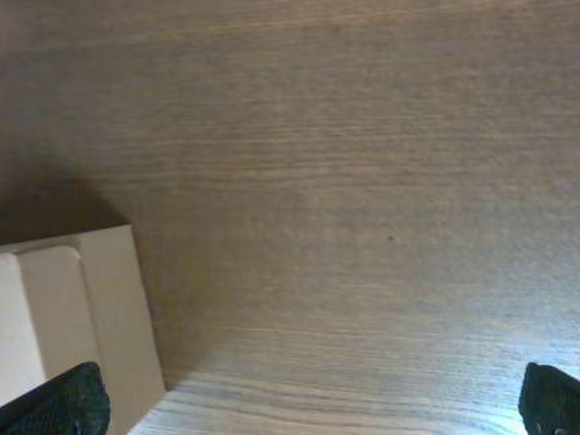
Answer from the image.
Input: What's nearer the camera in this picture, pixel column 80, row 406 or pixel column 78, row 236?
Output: Pixel column 80, row 406.
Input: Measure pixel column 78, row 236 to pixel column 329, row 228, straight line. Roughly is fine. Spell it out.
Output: One hundred fifty-seven millimetres.
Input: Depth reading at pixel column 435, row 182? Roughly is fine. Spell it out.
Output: Two hundred seventy-three millimetres.
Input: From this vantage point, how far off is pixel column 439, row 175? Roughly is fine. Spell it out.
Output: Two hundred seventy-two millimetres.
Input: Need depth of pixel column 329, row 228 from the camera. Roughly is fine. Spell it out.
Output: Two hundred ninety-three millimetres.
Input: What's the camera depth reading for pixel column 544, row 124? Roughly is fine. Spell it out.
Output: Two hundred fifty-four millimetres.
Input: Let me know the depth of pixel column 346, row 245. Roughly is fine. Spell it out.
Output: Two hundred ninety-two millimetres.
